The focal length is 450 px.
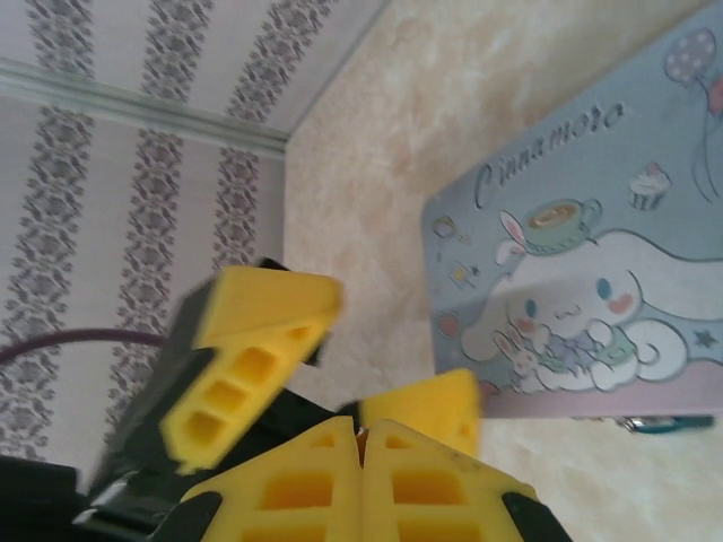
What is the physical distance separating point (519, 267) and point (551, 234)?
22mm

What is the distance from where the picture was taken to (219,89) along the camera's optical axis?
71.0cm

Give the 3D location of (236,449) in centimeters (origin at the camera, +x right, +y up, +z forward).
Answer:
(-4.6, -6.4, 16.3)

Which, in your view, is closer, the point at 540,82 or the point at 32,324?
the point at 540,82

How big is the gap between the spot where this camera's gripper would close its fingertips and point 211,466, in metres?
0.059

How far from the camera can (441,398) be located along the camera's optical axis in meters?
0.160

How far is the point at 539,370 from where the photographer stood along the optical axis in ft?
0.621

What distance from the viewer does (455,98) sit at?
0.379 meters

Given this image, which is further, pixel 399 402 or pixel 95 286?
pixel 95 286

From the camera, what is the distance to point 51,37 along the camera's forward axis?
1.959 ft

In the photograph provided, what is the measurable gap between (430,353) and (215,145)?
1.987 feet

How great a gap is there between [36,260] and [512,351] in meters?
0.680

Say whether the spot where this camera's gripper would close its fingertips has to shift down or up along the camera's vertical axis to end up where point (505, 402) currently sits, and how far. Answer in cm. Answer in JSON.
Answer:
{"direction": "down", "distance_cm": 2.3}

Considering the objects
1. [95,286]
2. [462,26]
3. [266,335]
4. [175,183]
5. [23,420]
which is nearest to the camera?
[266,335]

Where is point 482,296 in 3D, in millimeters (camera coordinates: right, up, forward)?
(61, -10, 223)

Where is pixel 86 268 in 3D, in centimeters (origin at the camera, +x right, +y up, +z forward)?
(-40.8, 1.1, 65.3)

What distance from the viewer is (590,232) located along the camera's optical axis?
17.4cm

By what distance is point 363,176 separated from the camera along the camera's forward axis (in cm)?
51.5

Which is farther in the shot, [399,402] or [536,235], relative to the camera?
[536,235]

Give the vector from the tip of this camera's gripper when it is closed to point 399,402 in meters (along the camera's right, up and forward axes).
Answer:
(0.014, -0.014, 0.081)

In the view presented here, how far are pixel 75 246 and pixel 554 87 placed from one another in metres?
0.664

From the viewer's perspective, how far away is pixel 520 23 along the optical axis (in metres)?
0.321

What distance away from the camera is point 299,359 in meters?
0.123

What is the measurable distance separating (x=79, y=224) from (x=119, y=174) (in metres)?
0.101

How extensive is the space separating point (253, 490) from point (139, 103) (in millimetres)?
801

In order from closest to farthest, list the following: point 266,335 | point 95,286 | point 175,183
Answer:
1. point 266,335
2. point 95,286
3. point 175,183

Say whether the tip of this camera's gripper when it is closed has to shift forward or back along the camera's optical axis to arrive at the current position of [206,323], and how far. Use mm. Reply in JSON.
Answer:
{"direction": "forward", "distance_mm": 26}
